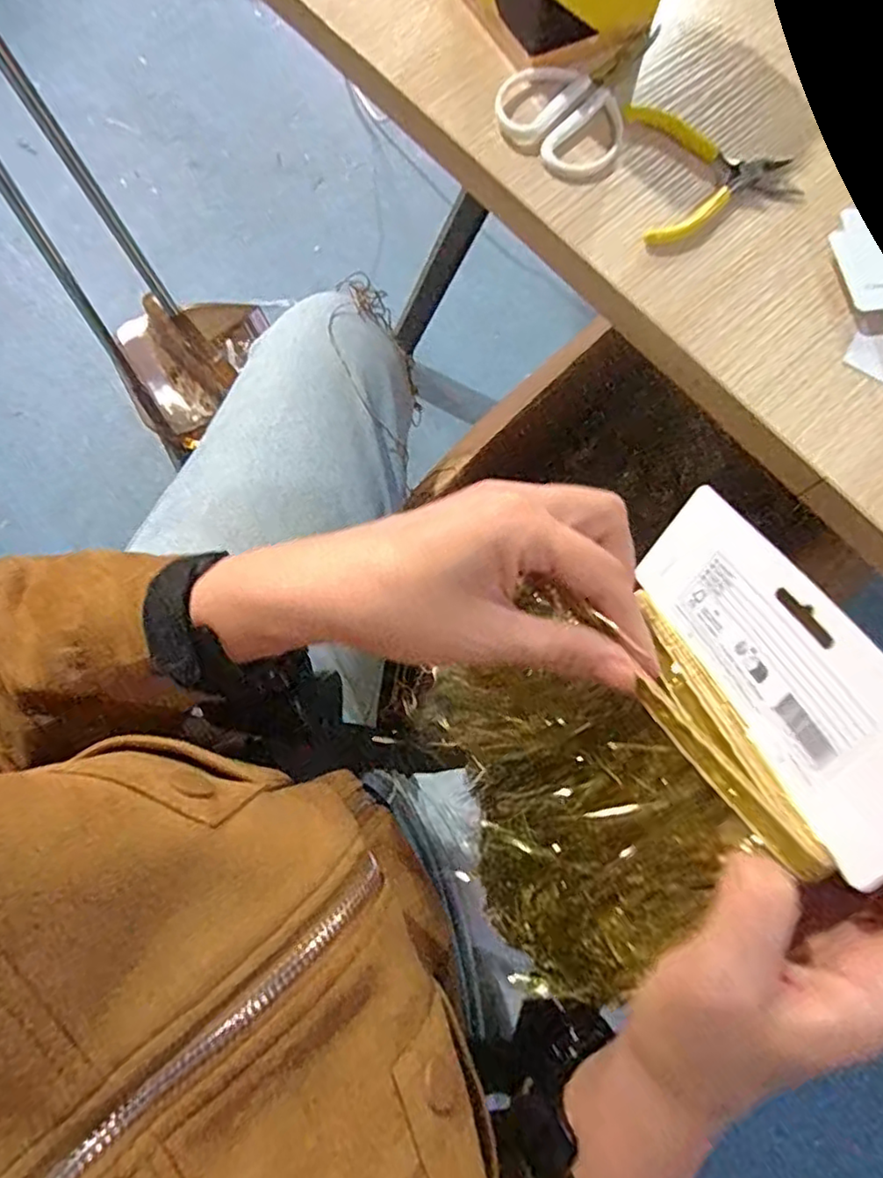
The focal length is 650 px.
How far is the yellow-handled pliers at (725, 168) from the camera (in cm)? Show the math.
Opposite edges: (623, 111), (798, 195)
Actual size across the line of sight: about 11.9 cm
Apparent size = sqrt((798 - 623)^2 + (195 - 111)^2) = 194 px
Depth = focal length * actual size / apparent size = 650 * 11.9 / 194 = 39.9 cm
